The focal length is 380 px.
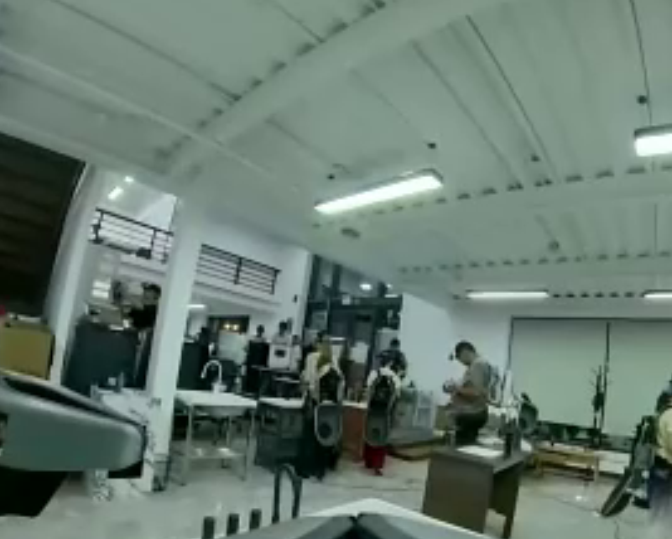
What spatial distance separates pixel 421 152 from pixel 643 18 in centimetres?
167.5

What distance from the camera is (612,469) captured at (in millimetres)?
4178

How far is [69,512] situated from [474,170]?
12.430ft

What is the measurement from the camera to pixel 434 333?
5.058 meters

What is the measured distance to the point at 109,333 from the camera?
118.81 inches

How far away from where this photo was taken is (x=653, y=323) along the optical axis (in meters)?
4.052

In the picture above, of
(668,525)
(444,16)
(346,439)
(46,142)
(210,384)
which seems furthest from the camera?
(346,439)

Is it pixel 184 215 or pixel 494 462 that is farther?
pixel 184 215

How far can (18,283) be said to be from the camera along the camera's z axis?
2.930m

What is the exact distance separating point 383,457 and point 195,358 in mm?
2599

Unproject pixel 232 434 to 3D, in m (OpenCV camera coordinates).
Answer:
(-1.131, 1.742, 3.721)

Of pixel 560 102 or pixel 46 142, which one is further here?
pixel 46 142

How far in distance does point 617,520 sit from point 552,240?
306.1cm

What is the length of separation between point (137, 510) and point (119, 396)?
0.858 metres

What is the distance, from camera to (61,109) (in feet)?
8.379

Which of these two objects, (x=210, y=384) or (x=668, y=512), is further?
(x=210, y=384)

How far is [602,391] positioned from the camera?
4.151 metres

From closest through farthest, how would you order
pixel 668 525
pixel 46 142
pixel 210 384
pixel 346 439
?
1. pixel 668 525
2. pixel 46 142
3. pixel 210 384
4. pixel 346 439

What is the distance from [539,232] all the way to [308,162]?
8.056 feet

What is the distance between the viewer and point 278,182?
11.418 ft

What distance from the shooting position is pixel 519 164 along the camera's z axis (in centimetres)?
259.9

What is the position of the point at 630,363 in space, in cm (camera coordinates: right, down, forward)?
(399.1, 118.5, 412.9)

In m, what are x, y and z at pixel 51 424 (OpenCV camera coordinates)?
(-0.140, 0.070, 0.150)
